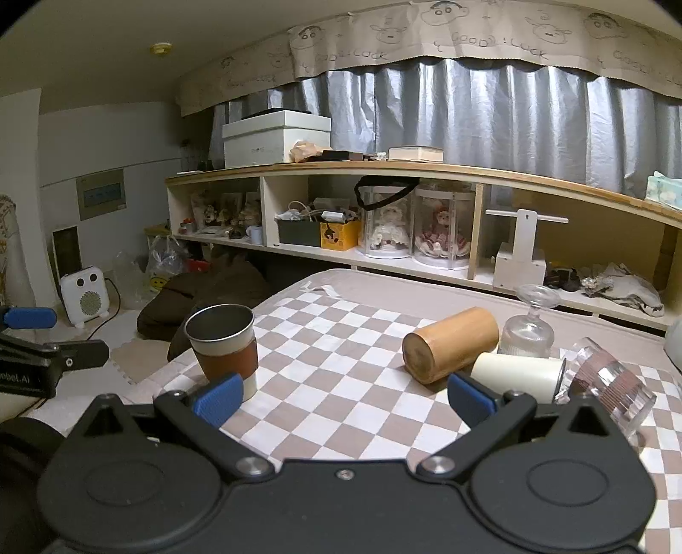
How far is the cluttered shelf at 384,256 from where the picture was taken in centimeters? A rough figure will do. Leave out the unit.
94
How much distance separates the camera from the point at 513,108 in centimeters? A rough figure will do. Leave out the unit.
79
Locate a wooden cylinder with one point.
450,344
I'm trying to tell which is farther from the camera, the point at 472,211 or the point at 453,362.
point at 472,211
